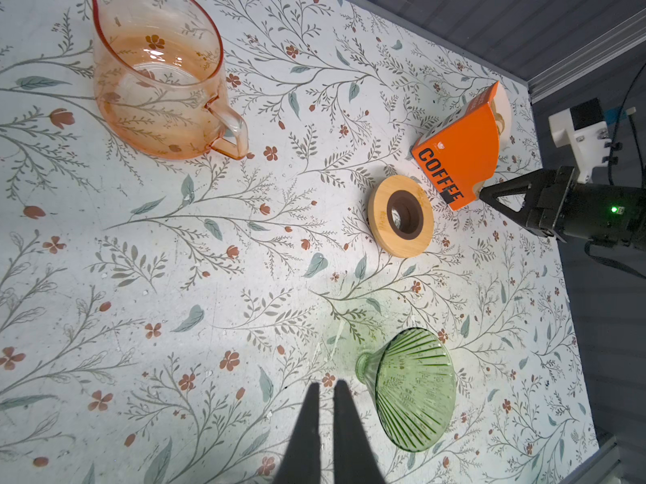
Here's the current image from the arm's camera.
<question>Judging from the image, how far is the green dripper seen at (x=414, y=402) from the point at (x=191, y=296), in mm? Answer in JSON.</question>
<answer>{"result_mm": 235}</answer>
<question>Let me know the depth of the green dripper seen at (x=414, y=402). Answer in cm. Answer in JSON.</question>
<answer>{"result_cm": 27.1}</answer>
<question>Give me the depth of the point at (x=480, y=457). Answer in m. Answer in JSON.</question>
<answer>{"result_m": 0.368}</answer>
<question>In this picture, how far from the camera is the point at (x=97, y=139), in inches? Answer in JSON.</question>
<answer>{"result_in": 9.1}</answer>
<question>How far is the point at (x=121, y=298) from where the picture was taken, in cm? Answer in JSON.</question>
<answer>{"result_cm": 22.1}</answer>
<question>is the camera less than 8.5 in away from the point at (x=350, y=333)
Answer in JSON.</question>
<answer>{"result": false}</answer>
